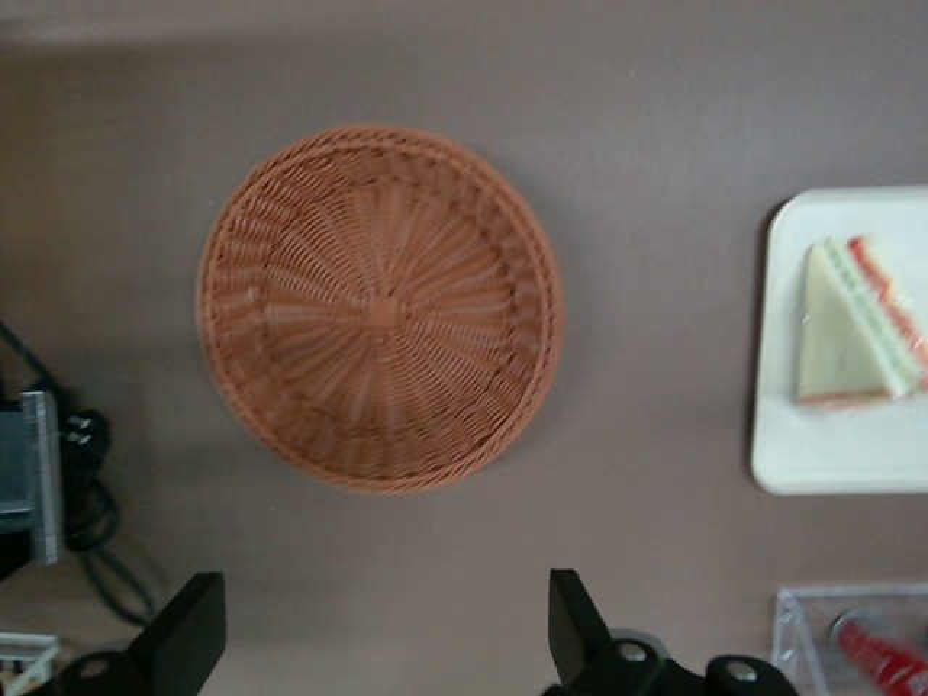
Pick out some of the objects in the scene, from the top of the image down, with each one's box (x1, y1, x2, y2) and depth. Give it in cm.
1. brown wicker basket: [199, 126, 563, 493], 48.5 cm
2. white square plate: [753, 187, 928, 494], 51.0 cm
3. sandwich: [798, 236, 928, 409], 43.0 cm
4. red tube: [835, 619, 928, 696], 49.5 cm

